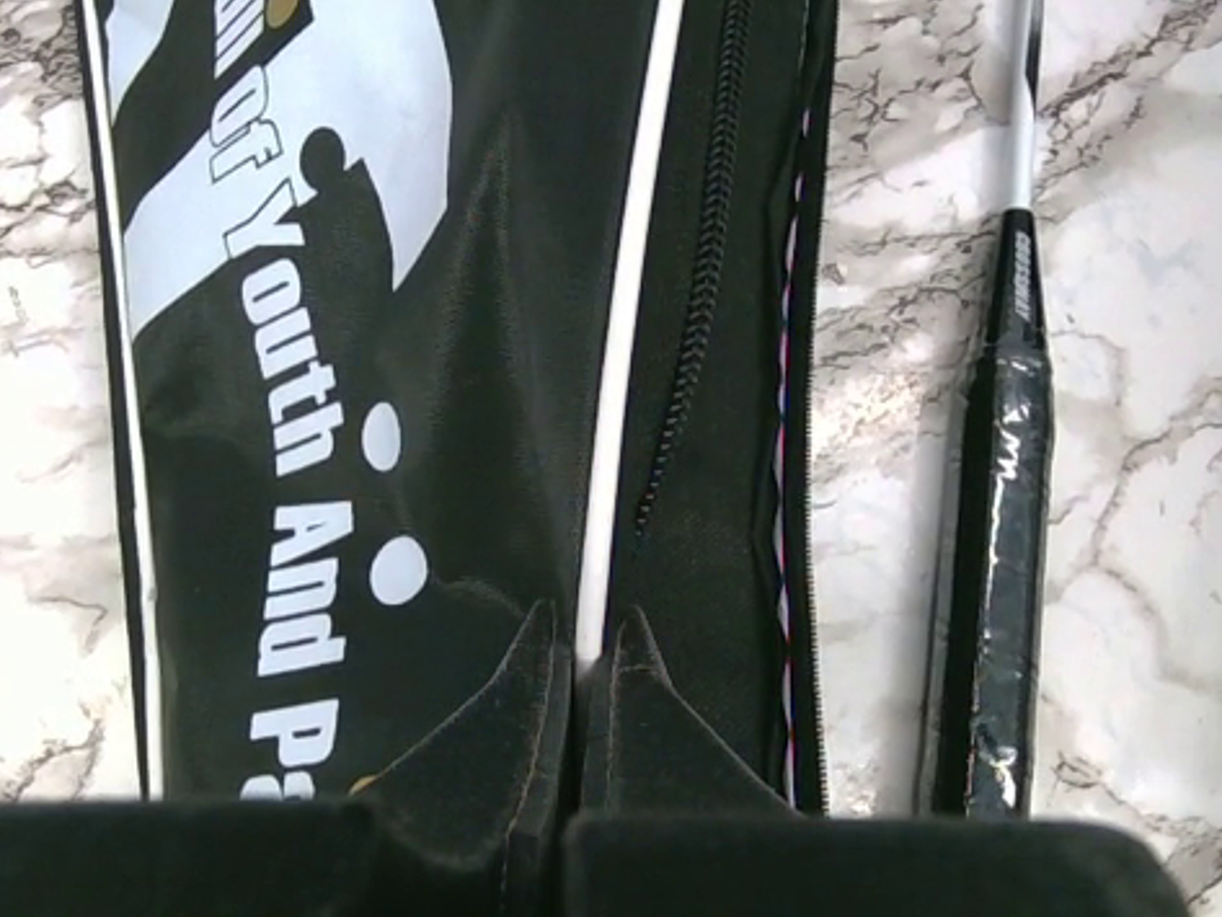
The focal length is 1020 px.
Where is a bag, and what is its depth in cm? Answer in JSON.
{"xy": [461, 143], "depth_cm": 17.5}
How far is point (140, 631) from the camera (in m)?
0.237
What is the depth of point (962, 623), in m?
0.253
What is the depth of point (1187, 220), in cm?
30.5
